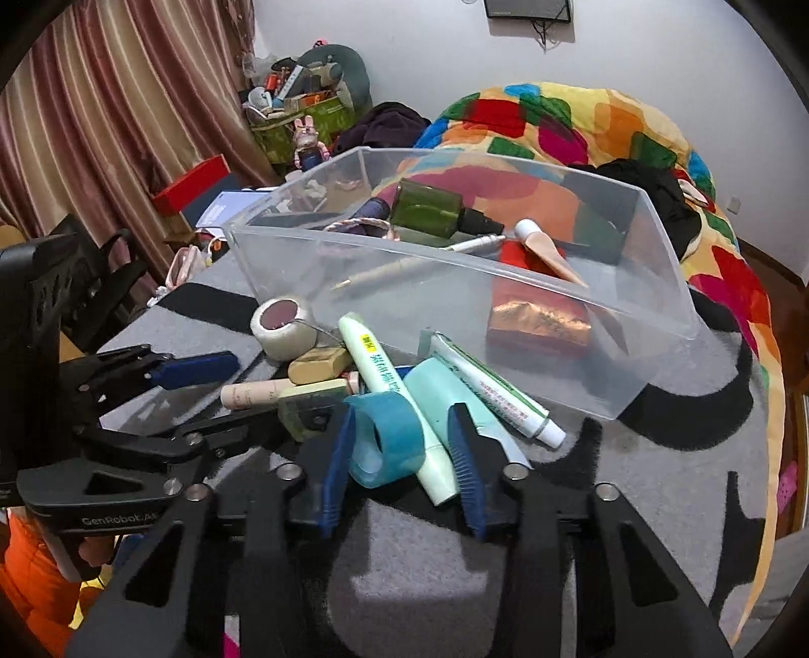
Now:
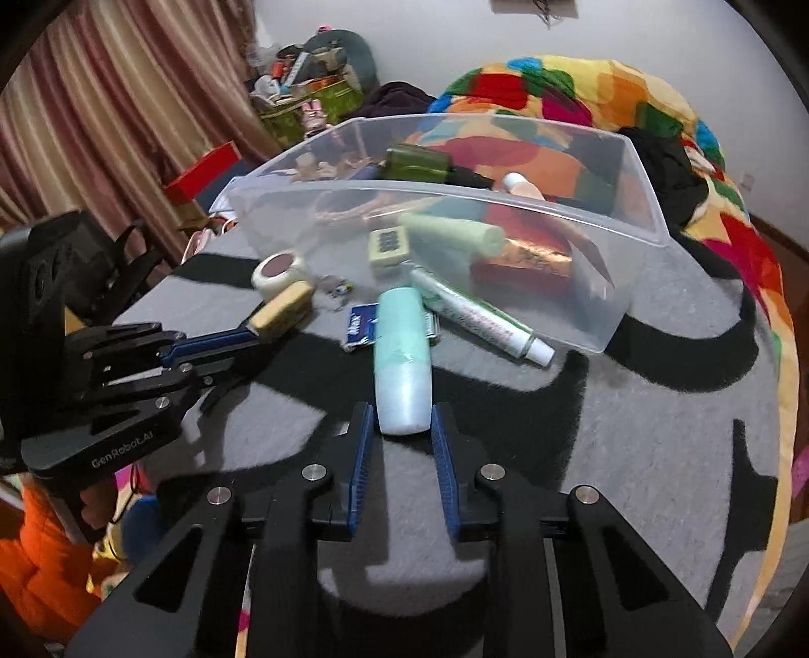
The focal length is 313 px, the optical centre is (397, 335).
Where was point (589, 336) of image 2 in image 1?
[603, 403]
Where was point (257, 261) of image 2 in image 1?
[254, 301]
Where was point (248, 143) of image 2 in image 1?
[237, 156]
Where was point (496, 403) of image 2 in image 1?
hidden
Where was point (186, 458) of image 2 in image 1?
hidden
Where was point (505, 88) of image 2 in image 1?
[502, 115]
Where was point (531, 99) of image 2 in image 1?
[528, 127]
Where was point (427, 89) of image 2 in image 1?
[421, 111]
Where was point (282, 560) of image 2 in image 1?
on the gripper
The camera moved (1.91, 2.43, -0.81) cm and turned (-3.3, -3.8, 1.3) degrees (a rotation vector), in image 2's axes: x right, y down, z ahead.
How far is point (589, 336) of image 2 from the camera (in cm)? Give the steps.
Same point in image 1: (603, 403)
Lens distortion: too large to triangulate
Estimated depth: about 12.9 cm
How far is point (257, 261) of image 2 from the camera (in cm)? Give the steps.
Same point in image 1: (254, 301)
Lens distortion: too large to triangulate
Estimated depth: about 25.1 cm
